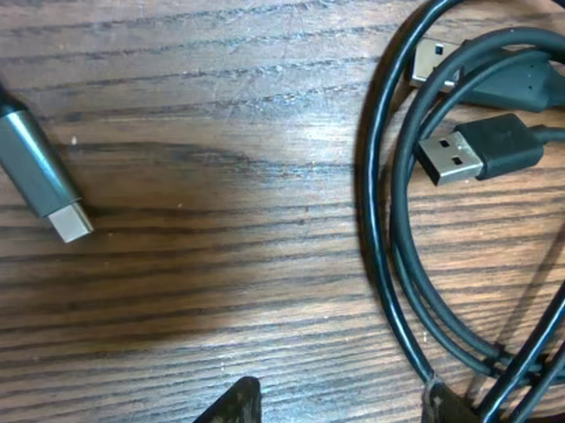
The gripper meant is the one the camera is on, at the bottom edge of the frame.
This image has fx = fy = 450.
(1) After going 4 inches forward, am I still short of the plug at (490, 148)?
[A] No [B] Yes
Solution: A
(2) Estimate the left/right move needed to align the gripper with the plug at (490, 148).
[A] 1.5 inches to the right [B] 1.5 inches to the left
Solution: A
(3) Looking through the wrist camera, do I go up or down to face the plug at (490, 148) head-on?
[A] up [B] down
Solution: A
